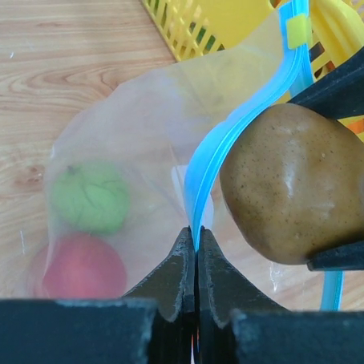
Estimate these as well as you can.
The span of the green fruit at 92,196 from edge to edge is 0.079 metres.
